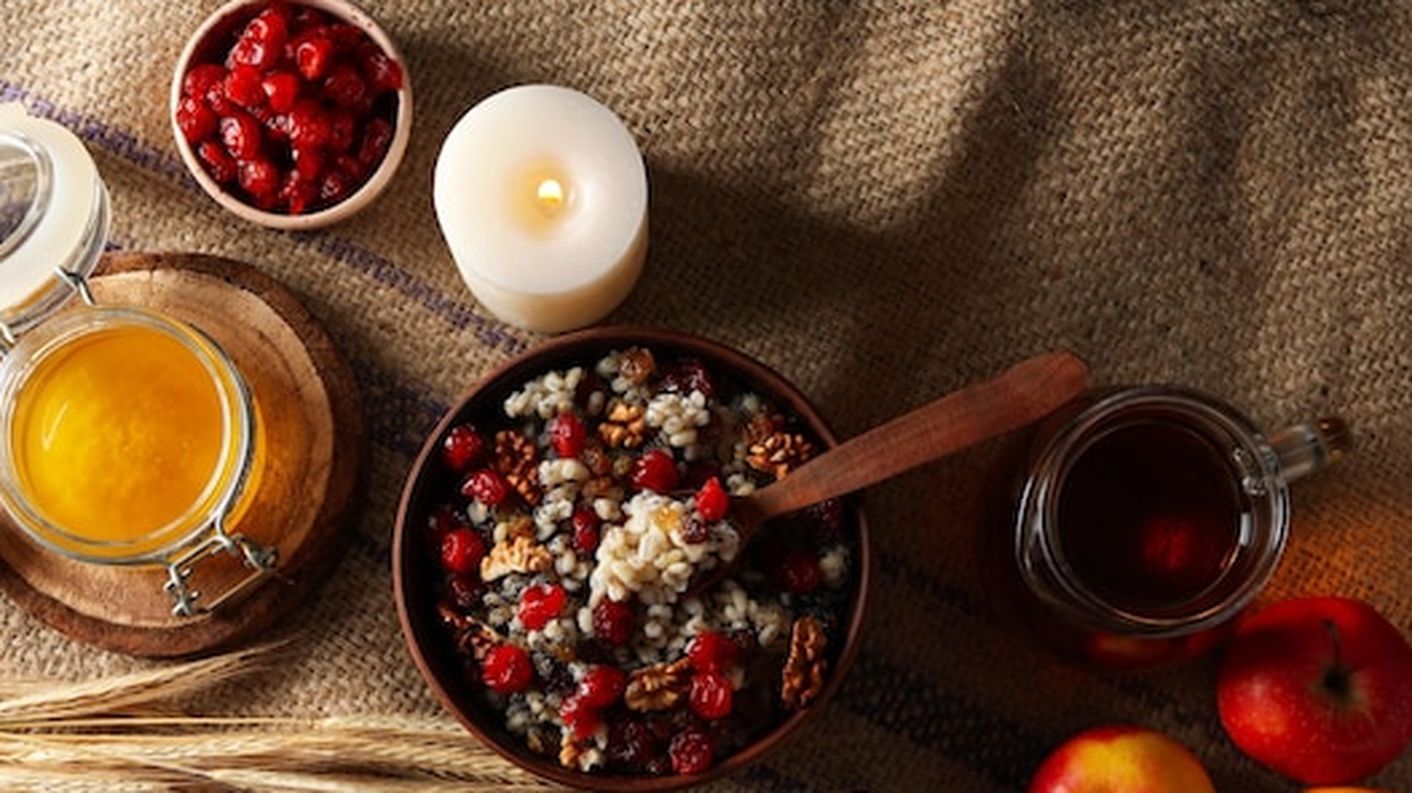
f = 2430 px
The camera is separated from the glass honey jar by 84.2 cm.
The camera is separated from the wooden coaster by 86.3 cm.
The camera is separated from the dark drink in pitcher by 82.2 cm.
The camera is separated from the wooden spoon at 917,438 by 77.7 cm.
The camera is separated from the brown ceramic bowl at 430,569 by 83.5 cm.
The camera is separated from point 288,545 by 86.0 cm.
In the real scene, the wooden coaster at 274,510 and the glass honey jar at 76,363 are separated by 8.5 cm, point to point.
